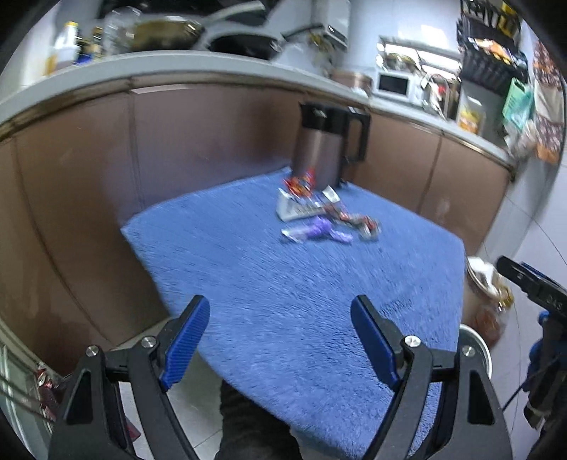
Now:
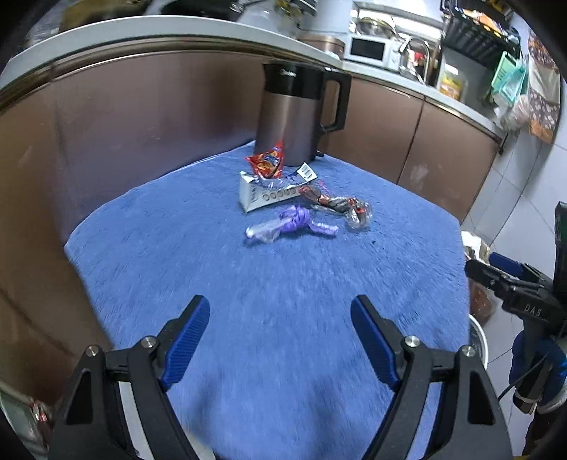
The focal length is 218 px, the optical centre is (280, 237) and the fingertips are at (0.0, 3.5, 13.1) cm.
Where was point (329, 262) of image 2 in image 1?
[343, 260]
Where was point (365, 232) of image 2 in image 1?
[374, 242]
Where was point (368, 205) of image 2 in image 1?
[379, 222]
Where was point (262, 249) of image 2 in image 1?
[293, 247]
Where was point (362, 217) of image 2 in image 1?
[373, 232]
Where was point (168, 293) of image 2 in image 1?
[220, 267]
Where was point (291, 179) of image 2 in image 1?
[319, 199]
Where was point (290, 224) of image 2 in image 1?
[316, 231]
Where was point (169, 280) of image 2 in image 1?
[221, 259]
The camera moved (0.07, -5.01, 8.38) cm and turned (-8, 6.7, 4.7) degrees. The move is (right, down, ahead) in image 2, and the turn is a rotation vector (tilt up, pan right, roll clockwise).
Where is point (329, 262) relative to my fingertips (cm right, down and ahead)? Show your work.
Match in image 1: (343, 260)
Lens distortion: small
Without the rotation = (343, 260) rotated by (8, -6.7, -4.7) degrees = (316, 225)
Disparity in y = 225 - 262 = -37 px
Pixels from centre = 225 - 237 = -12 px
Depth = (focal length * move down - pixels from centre * move ahead) / disparity = (218 * (-5.01) - (-12) * 8.38) / (-37) = (-1092.18 - (-100.56)) / (-37) = -991.62 / (-37) = 26.8 cm
Right of the camera ≈ 6.1 cm
Down from the camera ≈ 3.2 cm
Offset = (right, down, depth) - fingertips = (6.1, 3.2, 26.8) - (0.0, 3.5, 13.1) = (6.1, -0.3, 13.7) cm
Would closing now pinch that exact spot? no
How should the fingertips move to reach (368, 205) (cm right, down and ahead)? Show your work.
Match in image 1: (379, 222)
Lens distortion: small
Without the rotation = (379, 222) rotated by (8, -6.7, -4.7) degrees = (349, 185)
Disparity in y = 185 - 205 = -20 px
Pixels from centre = 185 - 237 = -52 px
Depth = (focal length * move down - pixels from centre * move ahead) / disparity = (218 * (-5.01) - (-52) * 8.38) / (-20) = (-1092.18 - (-435.76)) / (-20) = -656.42 / (-20) = 32.8 cm
Right of the camera ≈ 14.1 cm
Down from the camera ≈ -5.2 cm
Offset = (right, down, depth) - fingertips = (14.1, -5.2, 32.8) - (0.0, 3.5, 13.1) = (14.1, -8.7, 19.7) cm
Would closing now pinch that exact spot? no
